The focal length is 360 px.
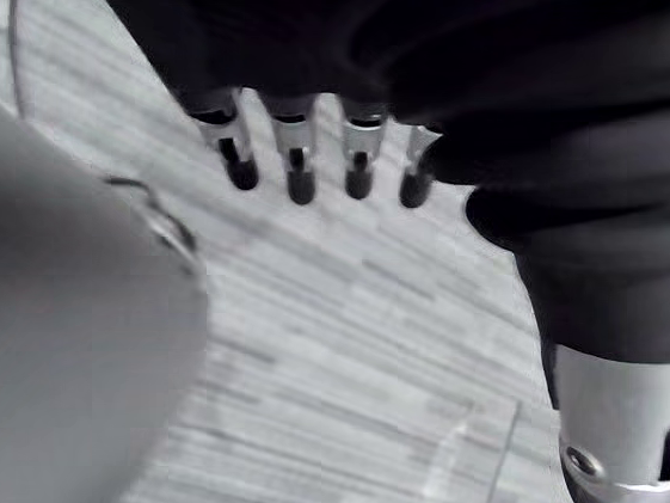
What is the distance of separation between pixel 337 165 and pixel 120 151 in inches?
13.53

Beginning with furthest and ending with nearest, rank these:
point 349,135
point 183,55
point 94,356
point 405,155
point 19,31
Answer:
point 405,155
point 19,31
point 349,135
point 94,356
point 183,55

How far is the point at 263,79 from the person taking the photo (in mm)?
95

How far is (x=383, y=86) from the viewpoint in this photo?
0.070 metres

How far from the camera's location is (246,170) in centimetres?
17.7

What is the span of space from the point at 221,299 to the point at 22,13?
0.475 meters

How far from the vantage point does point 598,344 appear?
0.076 meters

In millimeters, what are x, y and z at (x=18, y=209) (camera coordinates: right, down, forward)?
(-96, -13, 109)

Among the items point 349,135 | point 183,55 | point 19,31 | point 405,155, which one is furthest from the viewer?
point 405,155

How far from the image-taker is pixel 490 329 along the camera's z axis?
0.772m

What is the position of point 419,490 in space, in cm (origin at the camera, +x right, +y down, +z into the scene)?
(16.4, 46.3, 67.8)

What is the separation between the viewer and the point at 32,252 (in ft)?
0.347

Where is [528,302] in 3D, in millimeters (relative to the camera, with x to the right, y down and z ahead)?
(441, 118, 820)

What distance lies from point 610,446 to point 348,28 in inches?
4.54

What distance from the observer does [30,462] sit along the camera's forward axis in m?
0.086

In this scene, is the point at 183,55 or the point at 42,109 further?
the point at 42,109

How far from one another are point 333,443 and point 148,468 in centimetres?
29.3

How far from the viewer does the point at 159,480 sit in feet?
1.684

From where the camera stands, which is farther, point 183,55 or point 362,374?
point 362,374

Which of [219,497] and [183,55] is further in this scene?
[219,497]

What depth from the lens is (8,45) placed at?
484mm

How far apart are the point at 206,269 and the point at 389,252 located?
1.097 feet

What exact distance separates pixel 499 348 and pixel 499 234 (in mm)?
804
